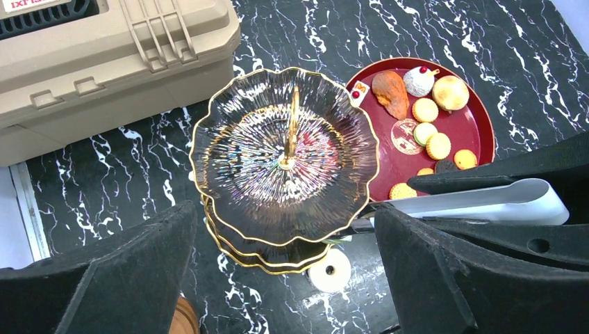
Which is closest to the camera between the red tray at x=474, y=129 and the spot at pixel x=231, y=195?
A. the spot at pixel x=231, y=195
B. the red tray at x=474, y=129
A
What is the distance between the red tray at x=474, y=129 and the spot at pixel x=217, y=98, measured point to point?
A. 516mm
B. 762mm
A
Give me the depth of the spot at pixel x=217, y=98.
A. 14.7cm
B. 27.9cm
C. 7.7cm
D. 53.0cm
B
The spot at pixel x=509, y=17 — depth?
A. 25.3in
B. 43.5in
A
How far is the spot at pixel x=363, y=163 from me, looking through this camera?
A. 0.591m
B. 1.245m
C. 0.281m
C
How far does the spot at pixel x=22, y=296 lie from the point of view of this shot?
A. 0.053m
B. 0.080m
A
